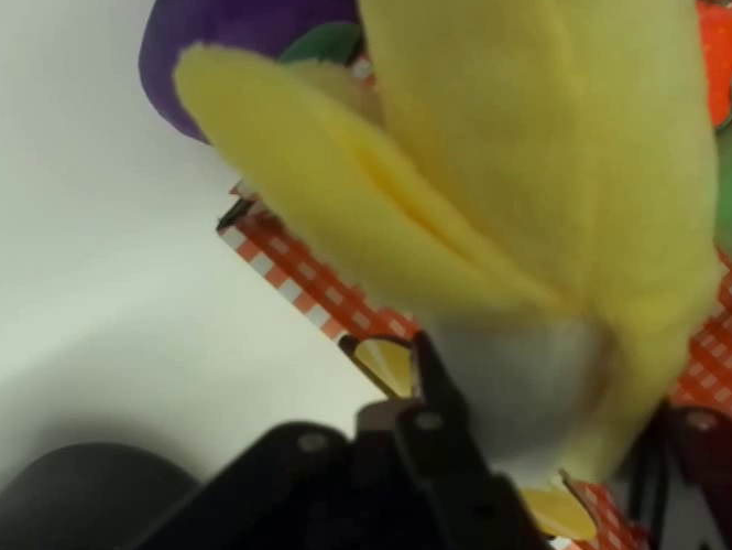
**Question:** Estimate, in the real 3D scene, the distance from point (105, 10) to point (642, 222). (Unit: cm) A rough figure will do. Digits only.
**Answer:** 25

**Question:** What's the camera-distance offset of point (105, 10) beyond point (292, 260)? (Unit: cm) A rough figure will do. Digits only.
**Answer:** 7

**Question:** Does point (165, 424) or point (296, 196) sit farther from the camera?
**Answer:** point (165, 424)

